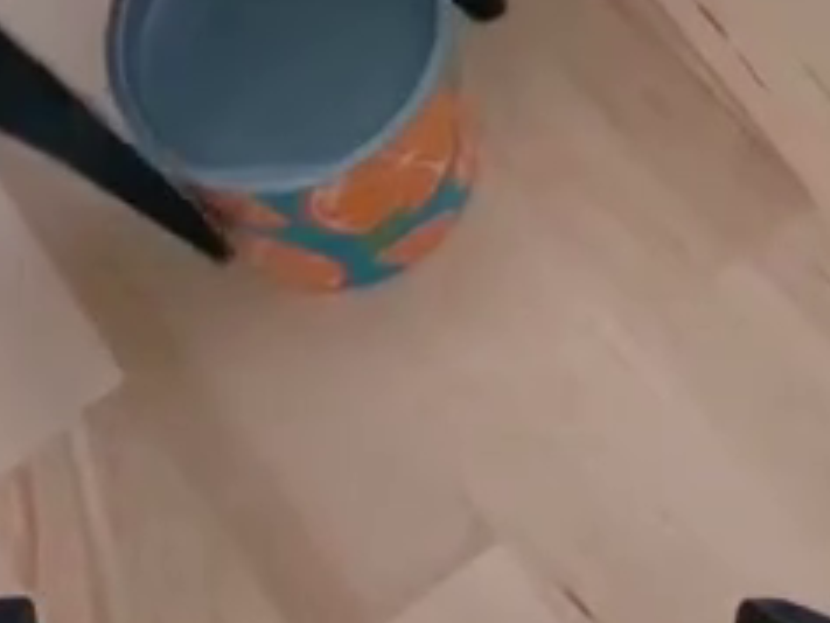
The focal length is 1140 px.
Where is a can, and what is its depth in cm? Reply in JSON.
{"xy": [302, 78], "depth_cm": 20.1}
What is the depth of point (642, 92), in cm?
24.1
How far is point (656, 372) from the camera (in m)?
0.229
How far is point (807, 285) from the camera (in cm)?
22.6
